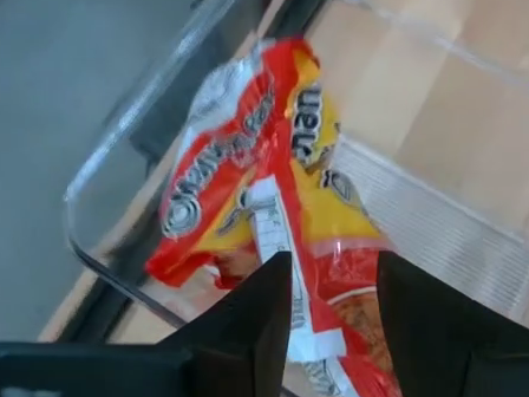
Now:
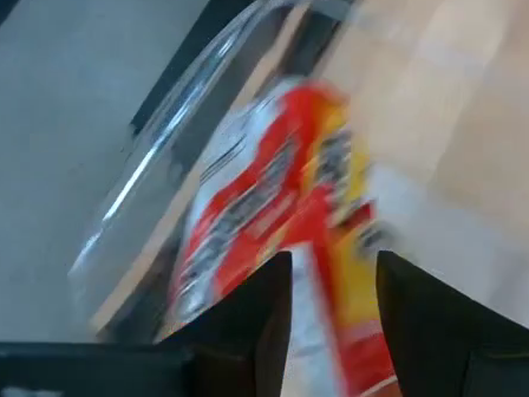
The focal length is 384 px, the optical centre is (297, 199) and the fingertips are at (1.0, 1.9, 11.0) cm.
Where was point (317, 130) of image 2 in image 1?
[294, 80]
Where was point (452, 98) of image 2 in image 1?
[420, 78]
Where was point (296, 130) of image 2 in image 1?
[276, 82]
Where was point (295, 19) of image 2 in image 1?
out of view
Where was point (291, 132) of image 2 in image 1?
[270, 85]
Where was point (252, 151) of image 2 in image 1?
[235, 102]
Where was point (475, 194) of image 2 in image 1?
[436, 166]
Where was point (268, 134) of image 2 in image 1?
[250, 87]
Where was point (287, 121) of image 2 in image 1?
[268, 75]
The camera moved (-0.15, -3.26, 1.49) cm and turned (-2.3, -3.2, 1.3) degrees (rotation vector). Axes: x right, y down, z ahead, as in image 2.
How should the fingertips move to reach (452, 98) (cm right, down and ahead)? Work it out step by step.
In image 1: (420, 78)
Lens distortion: small
Without the rotation = (420, 78) rotated by (2.3, 3.2, -1.3) degrees = (443, 55)
Disparity in y = 55 - 98 = -43 px
Pixels from centre = 55 - 199 = -144 px
Depth = (focal length · move down - pixels from centre · move ahead) / disparity = (384 · (-3.26) - (-144) · 1.49) / (-43) = (-1251.84 - (-214.56)) / (-43) = -1037.28 / (-43) = 24.1 cm
Right of the camera = (x - centre x) · depth / focal length = (452 - 297) · 24.1 / 384 = 9.7 cm
Down from the camera = (y - centre y) · depth / focal length = (98 - 199) · 24.1 / 384 = -6.3 cm
From the fingertips = (right, down, depth) - fingertips = (9.7, -6.3, 24.1) - (1.0, 1.9, 11.0) = (8.7, -8.2, 13.1) cm
Between the fingers? no
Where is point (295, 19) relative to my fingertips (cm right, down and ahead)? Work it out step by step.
In image 1: out of view, so can't triangulate
Depth ≈ 25.3 cm
Right of the camera = (x - centre x) · depth / focal length = (295 - 297) · 25.3 / 384 = -0.1 cm
Down from the camera = (y - centre y) · depth / focal length = (19 - 199) · 25.3 / 384 = -11.9 cm
From the fingertips = (right, down, depth) - fingertips = (-0.1, -11.9, 25.3) - (1.0, 1.9, 11.0) = (-1.1, -13.8, 14.3) cm
Between the fingers? no
